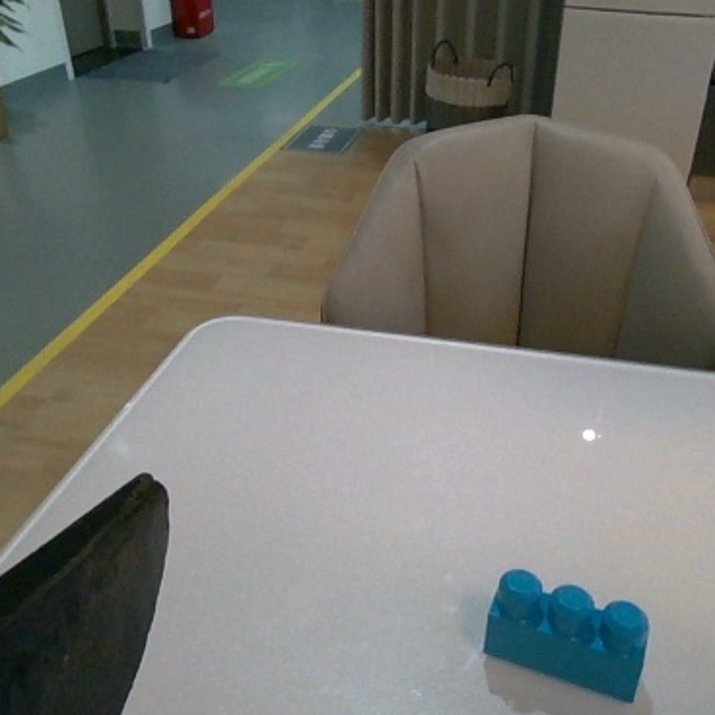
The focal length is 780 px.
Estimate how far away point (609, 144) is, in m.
0.83
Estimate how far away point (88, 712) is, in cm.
8.1
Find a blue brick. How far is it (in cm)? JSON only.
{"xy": [552, 634], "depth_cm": 45.5}
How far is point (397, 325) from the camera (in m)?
0.88
